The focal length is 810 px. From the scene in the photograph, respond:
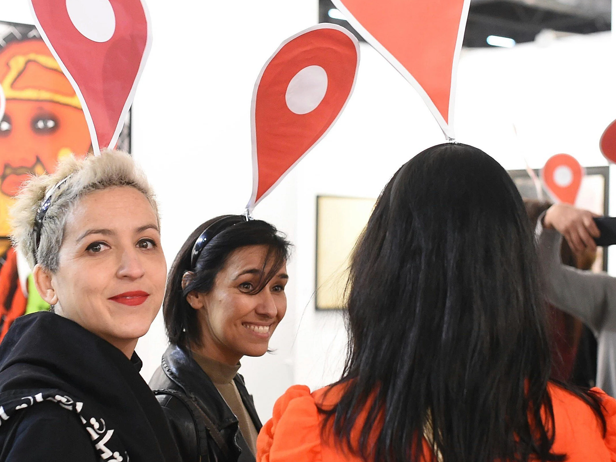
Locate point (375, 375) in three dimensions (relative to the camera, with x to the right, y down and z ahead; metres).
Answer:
(0.09, 0.19, 1.04)

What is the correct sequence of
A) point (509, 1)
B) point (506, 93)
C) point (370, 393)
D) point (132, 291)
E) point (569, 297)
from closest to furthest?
point (370, 393) < point (132, 291) < point (569, 297) < point (506, 93) < point (509, 1)

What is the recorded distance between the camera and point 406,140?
4.76m

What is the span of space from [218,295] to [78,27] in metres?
0.71

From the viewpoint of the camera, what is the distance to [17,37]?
3.26 meters

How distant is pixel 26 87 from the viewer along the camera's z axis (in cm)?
325

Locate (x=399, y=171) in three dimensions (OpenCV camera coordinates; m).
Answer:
(0.12, -0.08, 1.10)

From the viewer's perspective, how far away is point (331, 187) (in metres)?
4.31

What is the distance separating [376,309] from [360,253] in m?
0.09

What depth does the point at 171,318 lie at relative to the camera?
1.90 metres

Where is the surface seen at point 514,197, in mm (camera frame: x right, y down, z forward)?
(278, -45, 1100)

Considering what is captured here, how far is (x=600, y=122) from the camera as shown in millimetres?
4371

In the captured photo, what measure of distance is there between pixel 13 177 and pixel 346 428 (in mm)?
2531

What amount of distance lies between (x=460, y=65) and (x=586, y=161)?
4.36ft

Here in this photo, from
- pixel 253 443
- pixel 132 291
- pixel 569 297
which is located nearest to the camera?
pixel 132 291

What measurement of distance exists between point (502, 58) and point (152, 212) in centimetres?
416

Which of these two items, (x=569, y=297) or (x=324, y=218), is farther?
(x=324, y=218)

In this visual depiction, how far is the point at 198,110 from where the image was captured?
3662mm

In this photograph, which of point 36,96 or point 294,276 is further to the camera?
point 294,276

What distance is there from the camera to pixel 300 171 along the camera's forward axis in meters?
4.06

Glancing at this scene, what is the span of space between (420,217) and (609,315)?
5.54 feet

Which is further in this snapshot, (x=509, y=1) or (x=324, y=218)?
(x=509, y=1)

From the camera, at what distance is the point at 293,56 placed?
2196 mm
